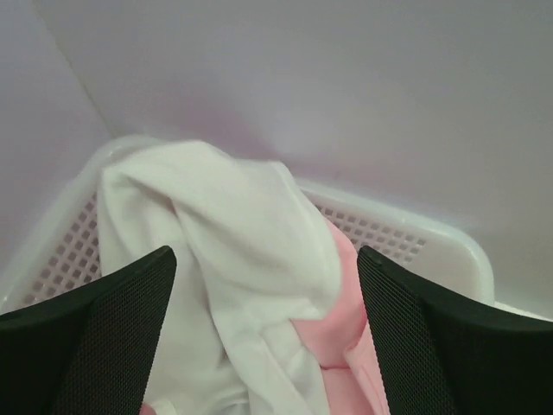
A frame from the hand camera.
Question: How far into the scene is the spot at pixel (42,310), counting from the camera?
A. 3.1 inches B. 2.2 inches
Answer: A.

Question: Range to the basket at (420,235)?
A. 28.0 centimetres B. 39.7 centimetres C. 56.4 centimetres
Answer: A.

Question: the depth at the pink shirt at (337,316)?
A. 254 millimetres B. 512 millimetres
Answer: A.

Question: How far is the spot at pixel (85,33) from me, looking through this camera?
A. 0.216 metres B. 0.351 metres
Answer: A.

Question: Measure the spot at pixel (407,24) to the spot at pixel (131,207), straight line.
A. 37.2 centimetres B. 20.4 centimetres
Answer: B.

